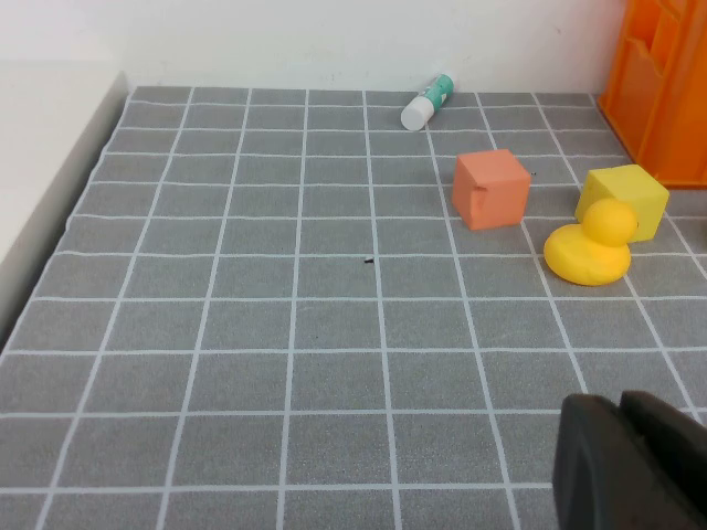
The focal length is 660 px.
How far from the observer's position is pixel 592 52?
1.930 feet

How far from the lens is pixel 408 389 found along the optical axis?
346 mm

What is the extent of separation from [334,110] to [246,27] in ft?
0.350

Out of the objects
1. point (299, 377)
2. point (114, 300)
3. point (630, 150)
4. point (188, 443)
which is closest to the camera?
point (188, 443)

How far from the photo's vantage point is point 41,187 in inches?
18.55

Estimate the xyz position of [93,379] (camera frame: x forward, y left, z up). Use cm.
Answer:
(35.4, 13.5, -5.6)

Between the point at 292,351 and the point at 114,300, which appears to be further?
the point at 114,300

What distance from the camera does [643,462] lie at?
0.285 ft

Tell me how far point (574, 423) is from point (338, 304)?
297 mm

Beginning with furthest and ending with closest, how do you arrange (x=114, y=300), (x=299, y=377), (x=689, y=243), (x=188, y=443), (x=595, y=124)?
(x=595, y=124) > (x=689, y=243) > (x=114, y=300) > (x=299, y=377) > (x=188, y=443)

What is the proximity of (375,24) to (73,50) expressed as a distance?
0.277 metres

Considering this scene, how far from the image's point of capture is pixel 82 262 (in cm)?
43.0

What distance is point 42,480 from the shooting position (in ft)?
1.013

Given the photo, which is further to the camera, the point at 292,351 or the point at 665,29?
the point at 665,29

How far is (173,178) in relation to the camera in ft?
1.658

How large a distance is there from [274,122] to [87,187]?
0.164 m

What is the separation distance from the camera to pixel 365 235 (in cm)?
44.8

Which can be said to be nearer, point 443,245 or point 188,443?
point 188,443

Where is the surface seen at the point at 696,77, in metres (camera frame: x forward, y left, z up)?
(0.427, -0.220, 0.125)

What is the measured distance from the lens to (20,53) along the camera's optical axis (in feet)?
2.034

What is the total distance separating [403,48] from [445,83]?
4.9 cm

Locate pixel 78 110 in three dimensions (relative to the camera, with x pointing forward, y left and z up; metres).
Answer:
(0.557, 0.224, 0.135)

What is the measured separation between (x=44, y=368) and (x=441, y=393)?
0.695ft
